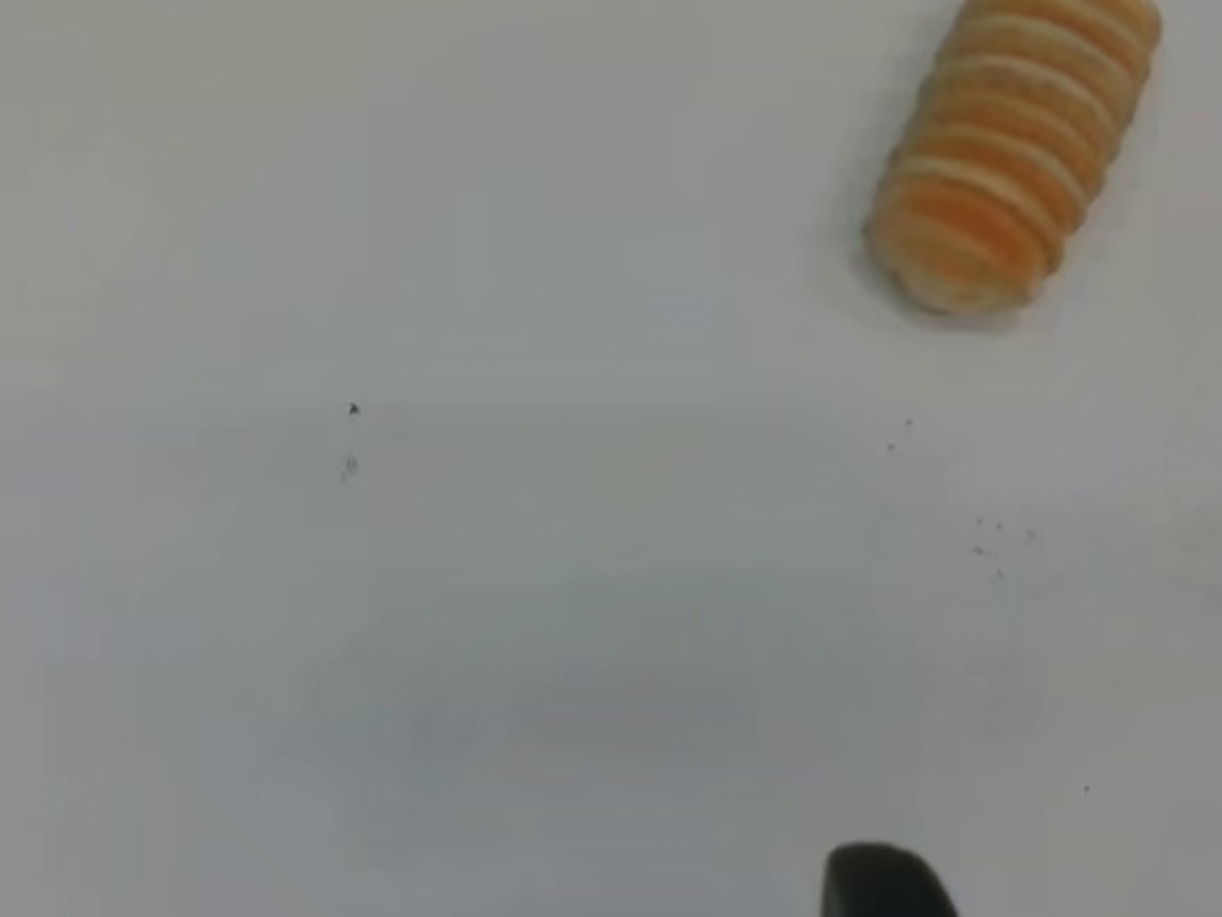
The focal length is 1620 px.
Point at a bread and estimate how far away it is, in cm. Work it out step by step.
Location: (1029, 96)
Opposite edges: (927, 84), (1107, 168)
Size in pixels = √((1107 - 927)² + (168 - 84)²) = 199 px
Actual size ≈ 6.2 cm
Distance from the camera = focal length · actual size / size in pixels = 1620 · 6.2 / 199 = 50.5 cm
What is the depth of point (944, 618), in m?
0.472
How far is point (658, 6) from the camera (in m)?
0.580
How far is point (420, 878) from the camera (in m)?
0.443
